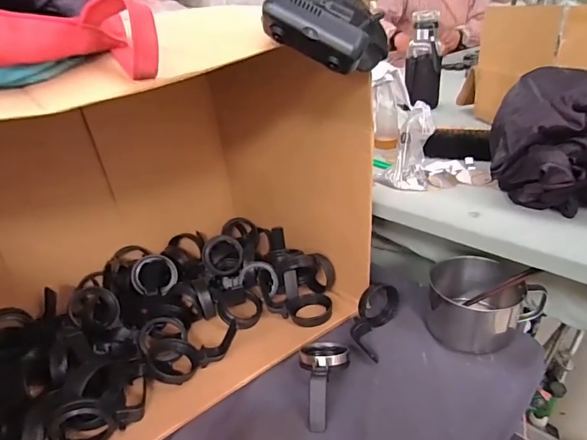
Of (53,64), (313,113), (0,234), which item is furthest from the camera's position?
(0,234)

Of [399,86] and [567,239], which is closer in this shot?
[567,239]

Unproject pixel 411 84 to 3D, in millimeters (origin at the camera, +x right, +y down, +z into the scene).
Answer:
(299, -334, 1083)

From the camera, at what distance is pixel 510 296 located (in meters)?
0.612

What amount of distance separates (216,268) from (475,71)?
0.707 meters

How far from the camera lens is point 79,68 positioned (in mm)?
424

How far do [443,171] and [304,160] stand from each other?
0.789 ft

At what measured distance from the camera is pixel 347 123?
1.963 ft

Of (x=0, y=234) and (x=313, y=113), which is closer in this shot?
(x=313, y=113)

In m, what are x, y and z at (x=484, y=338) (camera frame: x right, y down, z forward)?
(0.285, 0.176, 0.595)

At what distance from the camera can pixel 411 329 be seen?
63.9cm

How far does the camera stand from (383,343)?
2.020 ft

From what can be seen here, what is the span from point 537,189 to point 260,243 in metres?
0.518

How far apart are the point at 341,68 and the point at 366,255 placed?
1.010ft

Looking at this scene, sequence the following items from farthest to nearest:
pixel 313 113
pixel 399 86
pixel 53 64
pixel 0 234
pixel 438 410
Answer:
pixel 399 86
pixel 0 234
pixel 313 113
pixel 438 410
pixel 53 64

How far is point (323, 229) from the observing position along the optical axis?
28.30 inches

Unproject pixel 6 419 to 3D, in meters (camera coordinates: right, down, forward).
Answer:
(-0.353, 0.248, 0.531)

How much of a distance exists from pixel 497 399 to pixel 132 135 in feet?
2.333

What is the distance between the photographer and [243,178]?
0.856m

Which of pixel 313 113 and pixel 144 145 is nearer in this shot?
pixel 313 113

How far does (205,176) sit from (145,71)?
0.499 m

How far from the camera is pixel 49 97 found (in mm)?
375

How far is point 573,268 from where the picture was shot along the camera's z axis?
468 mm
